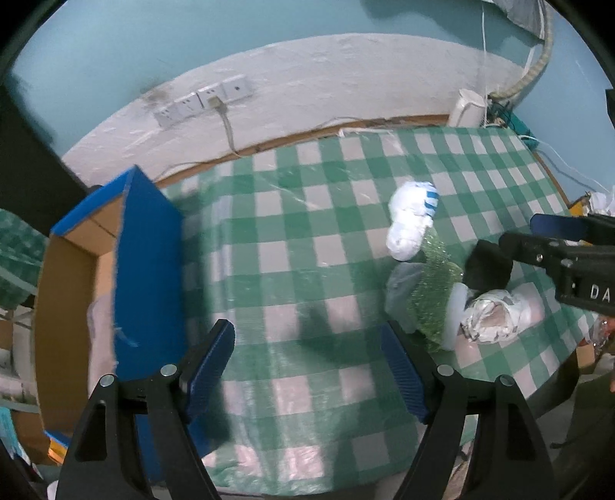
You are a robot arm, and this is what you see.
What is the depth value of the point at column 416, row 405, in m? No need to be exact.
0.06
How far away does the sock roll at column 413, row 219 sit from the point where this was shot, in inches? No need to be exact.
9
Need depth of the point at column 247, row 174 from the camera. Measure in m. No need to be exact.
0.29
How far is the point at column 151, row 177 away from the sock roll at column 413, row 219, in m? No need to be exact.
1.00
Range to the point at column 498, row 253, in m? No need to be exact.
0.18
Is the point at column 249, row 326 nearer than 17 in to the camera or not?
Yes
